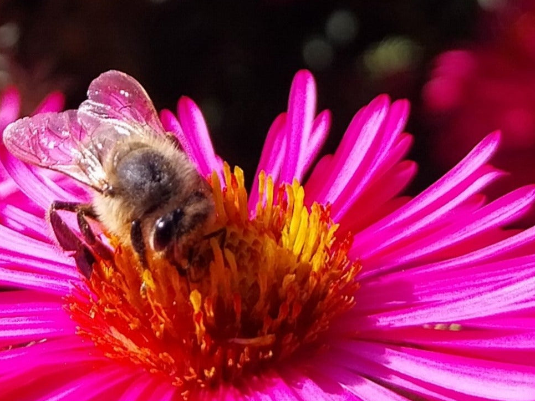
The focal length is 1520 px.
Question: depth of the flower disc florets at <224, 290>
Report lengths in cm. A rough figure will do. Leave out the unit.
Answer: 8

